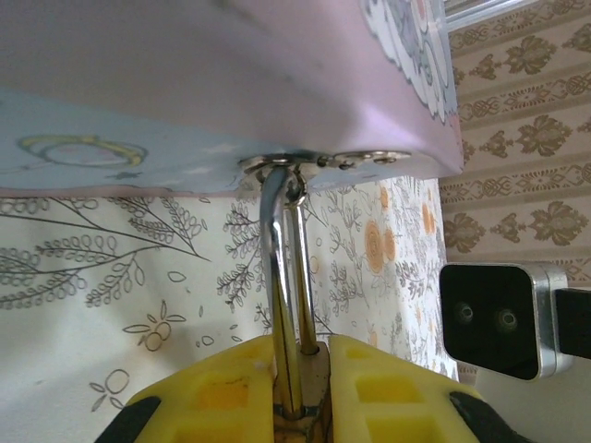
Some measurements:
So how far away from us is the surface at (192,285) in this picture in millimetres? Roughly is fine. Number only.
111
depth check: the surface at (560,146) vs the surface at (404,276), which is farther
surface at (560,146)
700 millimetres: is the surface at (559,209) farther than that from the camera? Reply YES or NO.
NO
